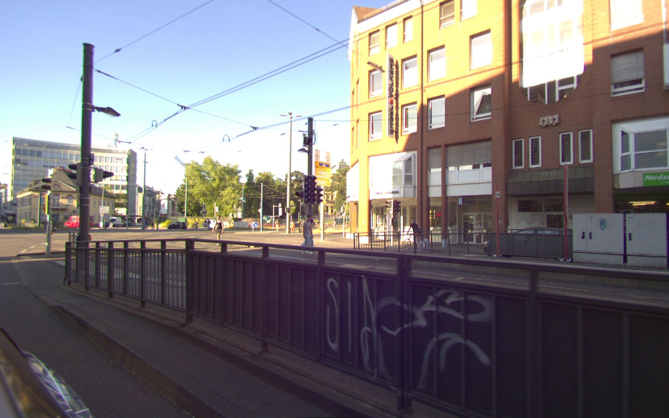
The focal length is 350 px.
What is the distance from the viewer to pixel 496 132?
807 inches

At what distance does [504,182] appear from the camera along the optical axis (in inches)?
795

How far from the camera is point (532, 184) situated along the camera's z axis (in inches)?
761

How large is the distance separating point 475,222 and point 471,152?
7714 millimetres

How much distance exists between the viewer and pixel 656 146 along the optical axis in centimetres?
1555

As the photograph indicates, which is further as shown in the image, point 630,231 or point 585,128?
point 585,128

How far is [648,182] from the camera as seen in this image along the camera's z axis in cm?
1557

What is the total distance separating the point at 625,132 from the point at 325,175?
769 inches

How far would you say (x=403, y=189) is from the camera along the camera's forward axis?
2401 centimetres

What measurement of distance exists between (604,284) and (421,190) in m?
15.7

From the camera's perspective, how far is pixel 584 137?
20110 mm

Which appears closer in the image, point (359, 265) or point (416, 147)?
point (359, 265)

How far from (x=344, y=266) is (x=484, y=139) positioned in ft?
45.4

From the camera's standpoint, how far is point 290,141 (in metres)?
42.9

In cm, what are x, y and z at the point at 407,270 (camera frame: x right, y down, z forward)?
(251, 195, 1118)

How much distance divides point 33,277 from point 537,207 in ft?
83.8

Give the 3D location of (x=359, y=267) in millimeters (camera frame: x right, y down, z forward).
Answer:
(1041, 1984, 11863)

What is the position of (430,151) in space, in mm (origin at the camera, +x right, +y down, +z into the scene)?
(6813, -3681, 23516)

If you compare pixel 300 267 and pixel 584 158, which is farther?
pixel 584 158

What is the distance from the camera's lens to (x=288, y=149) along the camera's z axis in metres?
42.8

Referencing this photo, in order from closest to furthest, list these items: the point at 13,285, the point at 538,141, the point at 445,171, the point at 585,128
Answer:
the point at 13,285 → the point at 585,128 → the point at 538,141 → the point at 445,171

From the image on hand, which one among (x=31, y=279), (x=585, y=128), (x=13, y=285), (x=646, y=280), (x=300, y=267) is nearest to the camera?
(x=646, y=280)

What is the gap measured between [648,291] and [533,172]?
13987 mm
